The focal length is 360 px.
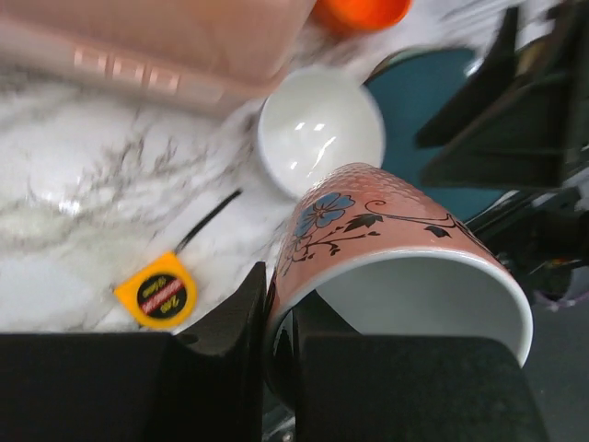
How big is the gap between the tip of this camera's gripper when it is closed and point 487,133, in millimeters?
153

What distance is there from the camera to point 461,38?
448 millimetres

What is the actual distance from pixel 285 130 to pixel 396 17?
15.2cm

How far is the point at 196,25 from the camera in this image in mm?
179

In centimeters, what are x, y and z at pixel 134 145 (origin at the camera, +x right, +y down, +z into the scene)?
(-14.1, -7.0, 31.1)

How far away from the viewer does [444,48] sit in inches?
15.28

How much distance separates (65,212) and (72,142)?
58mm

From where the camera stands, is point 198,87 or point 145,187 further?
point 145,187

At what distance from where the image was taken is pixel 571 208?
20.11 inches

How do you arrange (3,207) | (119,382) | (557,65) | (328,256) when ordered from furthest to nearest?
(3,207), (557,65), (328,256), (119,382)

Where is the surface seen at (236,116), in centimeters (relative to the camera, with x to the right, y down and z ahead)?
(-5.7, -10.4, 34.4)

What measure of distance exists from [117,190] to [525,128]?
0.303m

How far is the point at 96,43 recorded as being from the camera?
0.645ft

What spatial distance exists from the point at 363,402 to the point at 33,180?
33.7cm

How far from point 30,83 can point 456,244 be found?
0.338 m

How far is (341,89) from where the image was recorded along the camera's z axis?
323 mm

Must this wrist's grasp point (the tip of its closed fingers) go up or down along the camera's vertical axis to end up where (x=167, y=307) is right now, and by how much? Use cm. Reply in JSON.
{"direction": "down", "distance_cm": 5.0}

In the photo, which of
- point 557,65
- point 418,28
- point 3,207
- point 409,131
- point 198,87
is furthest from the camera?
point 418,28

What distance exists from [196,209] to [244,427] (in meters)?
0.281

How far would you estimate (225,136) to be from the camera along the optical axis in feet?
1.116

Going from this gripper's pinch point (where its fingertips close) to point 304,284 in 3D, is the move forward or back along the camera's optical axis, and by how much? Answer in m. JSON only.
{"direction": "back", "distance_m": 0.058}

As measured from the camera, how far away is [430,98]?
0.384m

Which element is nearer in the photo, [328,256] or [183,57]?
[328,256]

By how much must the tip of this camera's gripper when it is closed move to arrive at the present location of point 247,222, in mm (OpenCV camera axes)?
(-42, -22, 198)

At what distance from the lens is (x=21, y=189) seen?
281 mm

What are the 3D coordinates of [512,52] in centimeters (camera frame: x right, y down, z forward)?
(16.2, -13.0, 26.8)
